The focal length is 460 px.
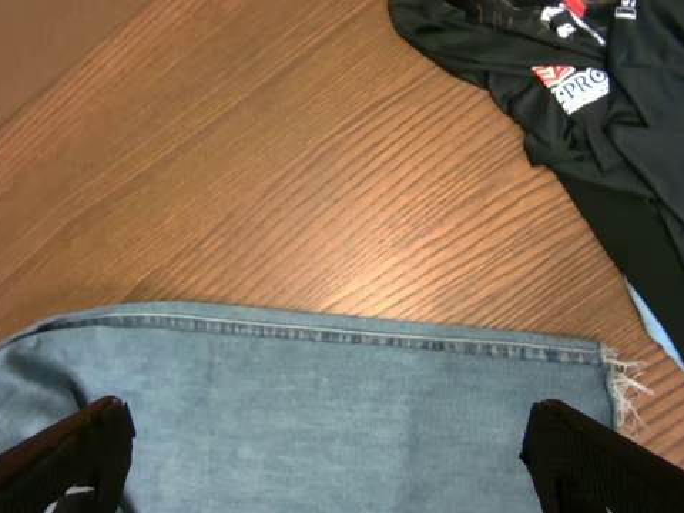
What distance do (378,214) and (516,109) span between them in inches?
5.39

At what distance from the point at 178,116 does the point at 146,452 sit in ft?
1.032

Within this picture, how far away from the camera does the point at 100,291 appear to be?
435 mm

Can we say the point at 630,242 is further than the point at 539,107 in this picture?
No

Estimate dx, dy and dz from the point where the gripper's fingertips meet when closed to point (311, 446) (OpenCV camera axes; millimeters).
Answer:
(-22, 118, 275)

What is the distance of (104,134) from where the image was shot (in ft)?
1.524

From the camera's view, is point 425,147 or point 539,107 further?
point 425,147

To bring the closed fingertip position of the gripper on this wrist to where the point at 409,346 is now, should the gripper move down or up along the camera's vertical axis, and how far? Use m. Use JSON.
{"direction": "down", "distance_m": 0.037}

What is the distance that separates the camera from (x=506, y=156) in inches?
14.76

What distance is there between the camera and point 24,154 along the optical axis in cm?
48.3

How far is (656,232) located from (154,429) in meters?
0.425

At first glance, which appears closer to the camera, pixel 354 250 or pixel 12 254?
pixel 354 250

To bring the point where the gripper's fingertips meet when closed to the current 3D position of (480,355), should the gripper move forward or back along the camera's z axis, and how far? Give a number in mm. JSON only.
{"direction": "forward", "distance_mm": 260}

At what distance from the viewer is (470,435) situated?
34.7 cm

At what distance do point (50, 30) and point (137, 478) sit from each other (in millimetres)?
435

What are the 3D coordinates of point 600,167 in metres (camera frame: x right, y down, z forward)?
(0.186, -0.064, 0.337)

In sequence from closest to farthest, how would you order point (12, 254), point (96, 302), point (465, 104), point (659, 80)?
point (659, 80), point (465, 104), point (96, 302), point (12, 254)

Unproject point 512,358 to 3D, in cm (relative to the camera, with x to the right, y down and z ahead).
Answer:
(12.7, 7.6, 35.0)

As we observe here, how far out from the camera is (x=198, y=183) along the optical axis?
432mm

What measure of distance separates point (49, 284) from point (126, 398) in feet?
0.478

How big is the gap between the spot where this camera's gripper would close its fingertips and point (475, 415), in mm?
286

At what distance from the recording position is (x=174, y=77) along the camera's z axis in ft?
1.501

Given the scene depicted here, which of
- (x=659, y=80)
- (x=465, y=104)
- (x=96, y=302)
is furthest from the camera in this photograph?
(x=96, y=302)

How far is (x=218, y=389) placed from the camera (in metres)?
0.394

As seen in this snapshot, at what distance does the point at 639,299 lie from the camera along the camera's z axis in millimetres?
333

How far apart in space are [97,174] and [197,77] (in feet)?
0.461

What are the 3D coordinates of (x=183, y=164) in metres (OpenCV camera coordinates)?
(-0.153, -0.088, 0.438)
